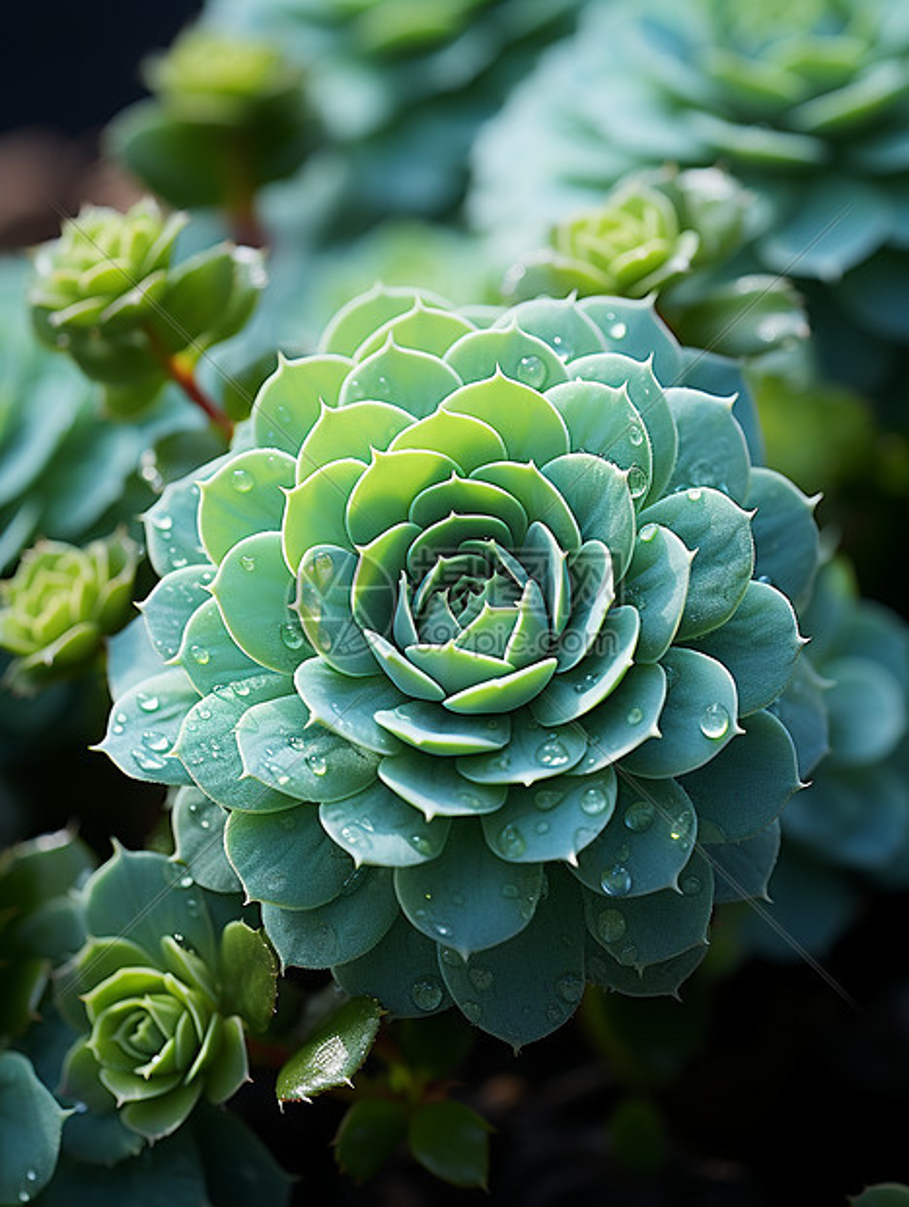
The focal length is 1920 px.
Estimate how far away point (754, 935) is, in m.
0.383
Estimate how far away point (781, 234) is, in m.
0.398
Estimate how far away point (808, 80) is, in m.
0.405
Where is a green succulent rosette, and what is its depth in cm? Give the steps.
Location: (483, 651)
Opposite edges: (460, 1007), (507, 312)
Size in the image = sqrt((507 - 460)**2 + (1007 - 312)**2) = 697 px
True size ~ 10.2 cm
Distance = focal length * true size / size in the image = 1920 * 10.2 / 697 = 28.1 cm
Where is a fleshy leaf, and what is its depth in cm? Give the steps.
Location: (524, 972)
Opposite edges: (477, 1024), (581, 904)
Size in the image = sqrt((581 - 477)**2 + (1024 - 904)**2) = 159 px
True size ~ 2.3 cm
Distance = focal length * true size / size in the image = 1920 * 2.3 / 159 = 27.8 cm
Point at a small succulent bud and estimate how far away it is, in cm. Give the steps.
Location: (137, 298)
Opposite edges: (30, 296), (254, 302)
Size in the image = sqrt((254 - 30)**2 + (302 - 296)**2) = 224 px
True size ~ 4.0 cm
Distance = focal length * true size / size in the image = 1920 * 4.0 / 224 = 34.3 cm
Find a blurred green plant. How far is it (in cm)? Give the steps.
Location: (672, 261)
Opposite edges: (493, 250), (800, 304)
Size in the image = sqrt((800 - 493)**2 + (304 - 250)**2) = 312 px
True size ~ 5.7 cm
Distance = focal length * true size / size in the image = 1920 * 5.7 / 312 = 35.1 cm
